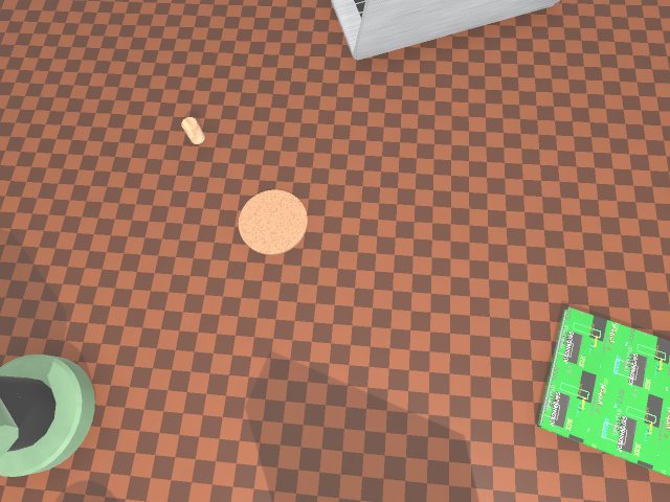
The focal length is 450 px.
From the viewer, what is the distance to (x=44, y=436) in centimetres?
49.8

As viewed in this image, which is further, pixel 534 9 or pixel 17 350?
pixel 534 9

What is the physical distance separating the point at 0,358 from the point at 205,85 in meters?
0.46

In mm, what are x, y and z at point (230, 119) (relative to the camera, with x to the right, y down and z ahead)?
(-152, -191, 660)

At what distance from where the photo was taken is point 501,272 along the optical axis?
1.867 feet

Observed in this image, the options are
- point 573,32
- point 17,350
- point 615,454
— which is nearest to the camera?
point 615,454

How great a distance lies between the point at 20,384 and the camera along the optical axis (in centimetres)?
47.3

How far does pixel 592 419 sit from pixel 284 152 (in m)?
0.50

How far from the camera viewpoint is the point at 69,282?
59.1cm

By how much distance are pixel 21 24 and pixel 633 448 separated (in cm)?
104.5

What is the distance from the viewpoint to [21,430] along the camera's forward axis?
459mm

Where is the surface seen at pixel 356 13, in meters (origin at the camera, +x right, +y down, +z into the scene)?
(0.033, -0.367, 0.697)

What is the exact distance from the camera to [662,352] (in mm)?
517

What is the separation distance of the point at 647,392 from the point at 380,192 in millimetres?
387

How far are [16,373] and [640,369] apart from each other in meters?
0.71

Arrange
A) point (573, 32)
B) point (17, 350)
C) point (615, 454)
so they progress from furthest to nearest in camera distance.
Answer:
point (573, 32) → point (17, 350) → point (615, 454)

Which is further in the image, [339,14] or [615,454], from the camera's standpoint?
[339,14]

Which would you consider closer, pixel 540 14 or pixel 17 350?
pixel 17 350

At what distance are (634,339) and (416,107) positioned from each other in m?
0.41

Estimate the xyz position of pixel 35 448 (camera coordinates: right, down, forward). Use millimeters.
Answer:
(-328, 216, 495)

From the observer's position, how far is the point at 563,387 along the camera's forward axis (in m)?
0.51

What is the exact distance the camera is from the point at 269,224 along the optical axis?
0.60 metres

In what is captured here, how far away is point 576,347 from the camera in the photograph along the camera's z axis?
0.52 metres
